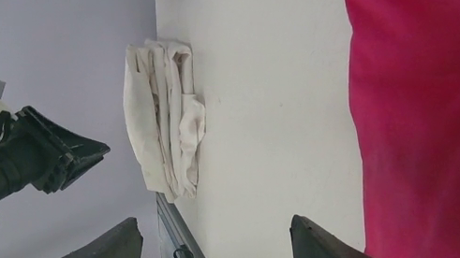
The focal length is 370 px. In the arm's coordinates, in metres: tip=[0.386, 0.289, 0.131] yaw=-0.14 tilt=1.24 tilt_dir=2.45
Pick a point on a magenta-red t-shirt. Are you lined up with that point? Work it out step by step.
Magenta-red t-shirt: at (436, 92)
Spot straight below the gripper: (375, 193)
Error right in the picture ≈ 0.020 m
Error up in the picture ≈ 0.050 m
Picture right, in the arm's axes = (cos(yaw), sin(yaw)) = (cos(-0.14), sin(-0.14)) = (0.990, -0.140)
Picture up, in the arm's axes = (-sin(yaw), cos(yaw)) = (0.140, 0.990)
Move = error right · picture right + error up · picture up = 0.020 · (0.990, -0.140) + 0.050 · (0.140, 0.990) = (0.027, 0.047) m
Target = tip + move = (0.386, 0.289) + (0.027, 0.047) = (0.413, 0.336) m
Length of the move = √(0.027² + 0.047²) = 0.054 m
Lined up (within 0.02 m)? 0.054 ≥ 0.02, so no
